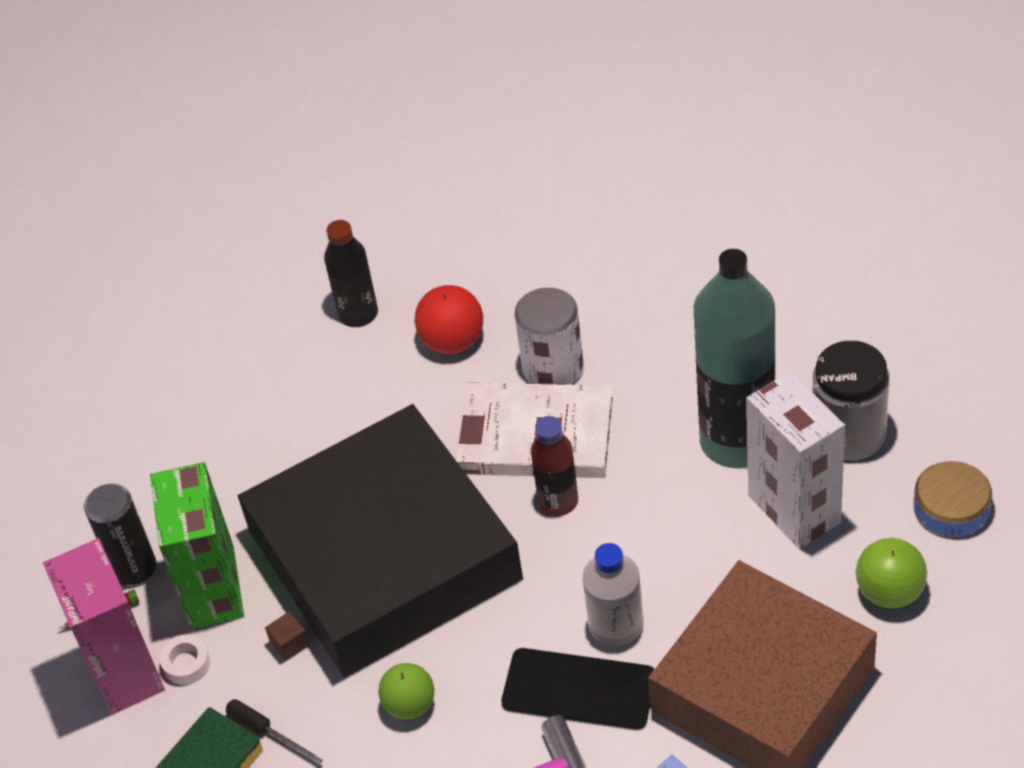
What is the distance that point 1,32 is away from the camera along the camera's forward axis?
3096 mm

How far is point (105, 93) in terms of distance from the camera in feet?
9.825

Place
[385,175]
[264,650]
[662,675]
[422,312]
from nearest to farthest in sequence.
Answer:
[662,675] < [264,650] < [422,312] < [385,175]

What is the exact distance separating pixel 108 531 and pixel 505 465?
0.457 m

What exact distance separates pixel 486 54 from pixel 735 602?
99.3cm

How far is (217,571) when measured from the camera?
7.731 ft

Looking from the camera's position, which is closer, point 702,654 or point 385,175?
point 702,654

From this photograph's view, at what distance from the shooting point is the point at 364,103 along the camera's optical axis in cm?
293.3

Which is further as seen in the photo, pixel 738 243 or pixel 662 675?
pixel 738 243

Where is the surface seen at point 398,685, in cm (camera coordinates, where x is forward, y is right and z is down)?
(229.4, -12.0, 31.8)

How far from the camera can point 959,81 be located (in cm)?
285.1

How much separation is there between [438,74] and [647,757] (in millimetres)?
1086

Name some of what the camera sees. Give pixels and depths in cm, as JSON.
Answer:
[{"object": "bottle", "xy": [613, 596], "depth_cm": 229.0}, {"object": "block", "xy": [287, 636], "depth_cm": 237.2}]

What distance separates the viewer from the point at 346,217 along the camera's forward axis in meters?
2.803

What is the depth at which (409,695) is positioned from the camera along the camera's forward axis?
229.1cm

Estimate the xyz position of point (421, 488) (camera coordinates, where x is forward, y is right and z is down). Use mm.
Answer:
(2428, -101, 117)

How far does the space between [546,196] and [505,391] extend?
339mm

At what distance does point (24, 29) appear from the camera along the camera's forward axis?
10.154 feet
